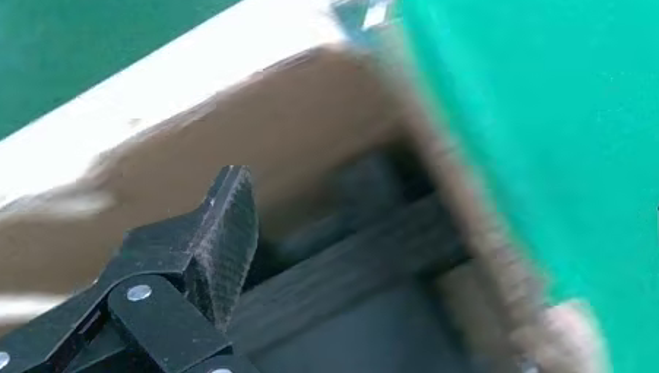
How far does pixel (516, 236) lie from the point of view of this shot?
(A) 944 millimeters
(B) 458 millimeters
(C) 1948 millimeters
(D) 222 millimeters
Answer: B
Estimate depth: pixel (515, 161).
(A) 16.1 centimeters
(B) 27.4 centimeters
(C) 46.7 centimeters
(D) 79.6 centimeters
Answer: C
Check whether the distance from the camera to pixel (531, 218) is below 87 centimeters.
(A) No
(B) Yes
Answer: B
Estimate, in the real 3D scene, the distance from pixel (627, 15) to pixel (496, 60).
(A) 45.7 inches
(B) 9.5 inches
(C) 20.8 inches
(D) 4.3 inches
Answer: D
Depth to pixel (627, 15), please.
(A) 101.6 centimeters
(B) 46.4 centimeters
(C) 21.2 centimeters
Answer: B
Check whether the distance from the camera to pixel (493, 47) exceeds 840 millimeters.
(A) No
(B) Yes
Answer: A
